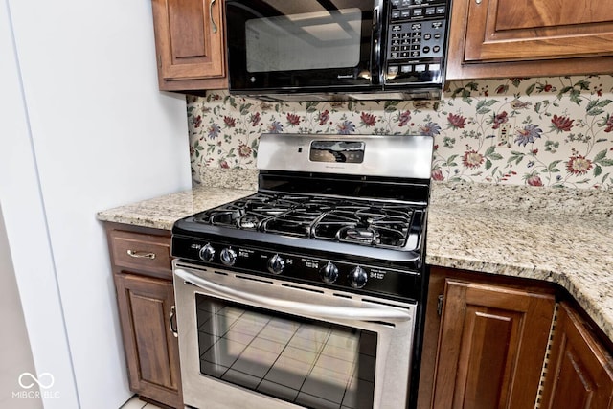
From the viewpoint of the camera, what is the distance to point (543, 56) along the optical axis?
97cm

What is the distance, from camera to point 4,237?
990mm

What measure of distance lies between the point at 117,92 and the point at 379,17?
103 centimetres

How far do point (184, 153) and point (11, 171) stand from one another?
0.80 metres

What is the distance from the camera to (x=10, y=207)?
3.26ft

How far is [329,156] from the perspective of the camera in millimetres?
1460

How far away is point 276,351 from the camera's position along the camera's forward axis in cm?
106

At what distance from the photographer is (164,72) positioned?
144cm

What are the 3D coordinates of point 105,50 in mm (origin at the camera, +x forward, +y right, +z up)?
(1240, -761, 585)

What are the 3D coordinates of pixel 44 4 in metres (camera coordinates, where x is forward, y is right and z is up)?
(1.03, -0.83, 0.63)

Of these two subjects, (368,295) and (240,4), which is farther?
(240,4)

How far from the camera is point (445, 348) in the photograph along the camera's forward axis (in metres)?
0.91

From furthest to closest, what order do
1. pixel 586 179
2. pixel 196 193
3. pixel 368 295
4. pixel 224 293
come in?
pixel 196 193
pixel 586 179
pixel 224 293
pixel 368 295

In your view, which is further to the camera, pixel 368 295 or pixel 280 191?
pixel 280 191

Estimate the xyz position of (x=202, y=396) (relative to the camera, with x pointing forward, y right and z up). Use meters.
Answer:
(1.19, -0.38, -0.70)

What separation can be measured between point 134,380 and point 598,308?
1.60 metres

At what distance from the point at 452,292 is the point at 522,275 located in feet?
0.55

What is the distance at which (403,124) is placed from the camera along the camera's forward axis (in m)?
1.43

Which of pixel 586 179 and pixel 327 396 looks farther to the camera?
pixel 586 179

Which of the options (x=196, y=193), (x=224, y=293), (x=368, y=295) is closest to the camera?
(x=368, y=295)

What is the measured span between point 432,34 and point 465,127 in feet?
1.55

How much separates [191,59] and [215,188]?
67 cm

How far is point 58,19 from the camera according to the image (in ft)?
3.54
